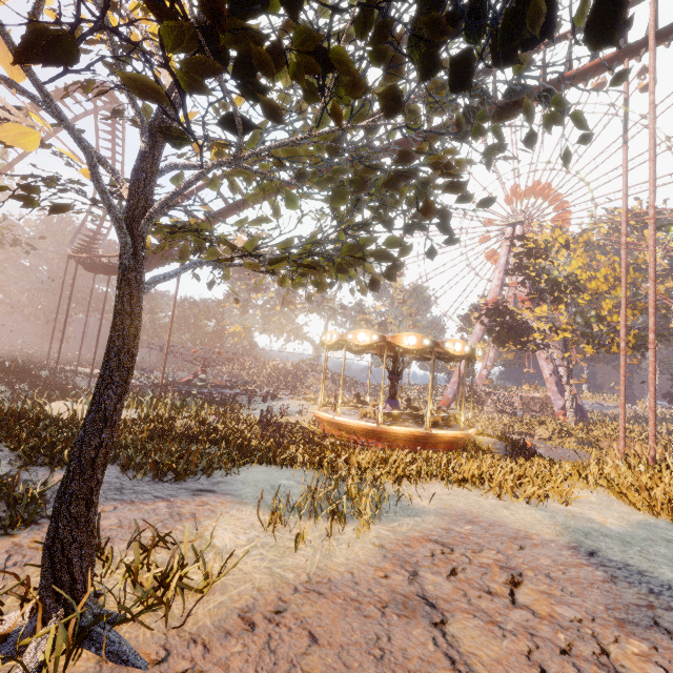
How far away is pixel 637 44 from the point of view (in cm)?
1227

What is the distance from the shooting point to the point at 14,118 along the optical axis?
5.39 feet

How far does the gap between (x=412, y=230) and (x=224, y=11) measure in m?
3.04

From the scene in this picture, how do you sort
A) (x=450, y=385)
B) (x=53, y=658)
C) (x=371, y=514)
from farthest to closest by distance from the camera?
(x=450, y=385)
(x=371, y=514)
(x=53, y=658)

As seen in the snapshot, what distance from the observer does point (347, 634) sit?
8.23 feet

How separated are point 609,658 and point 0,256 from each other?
10719 cm

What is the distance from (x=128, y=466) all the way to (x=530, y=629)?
213 inches

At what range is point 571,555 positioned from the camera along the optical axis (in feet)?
13.6

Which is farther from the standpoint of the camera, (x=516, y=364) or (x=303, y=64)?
(x=516, y=364)

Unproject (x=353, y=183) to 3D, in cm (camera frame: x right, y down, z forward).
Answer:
(14, -121, 267)

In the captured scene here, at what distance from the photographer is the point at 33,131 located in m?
1.69

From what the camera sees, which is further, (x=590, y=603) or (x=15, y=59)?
(x=590, y=603)

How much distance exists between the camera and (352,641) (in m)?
2.44

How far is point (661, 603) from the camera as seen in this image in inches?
132

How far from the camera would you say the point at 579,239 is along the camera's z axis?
30953 mm

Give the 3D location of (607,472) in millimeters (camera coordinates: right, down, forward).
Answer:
(6708, 3373, 8336)

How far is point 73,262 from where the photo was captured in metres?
76.2

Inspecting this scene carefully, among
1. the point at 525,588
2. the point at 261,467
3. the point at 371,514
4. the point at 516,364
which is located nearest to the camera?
the point at 525,588

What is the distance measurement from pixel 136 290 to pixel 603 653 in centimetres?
441

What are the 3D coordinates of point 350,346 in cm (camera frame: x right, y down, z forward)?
(75, 52, 1767)

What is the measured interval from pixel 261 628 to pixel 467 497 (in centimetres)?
454

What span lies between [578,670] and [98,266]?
95.1 feet
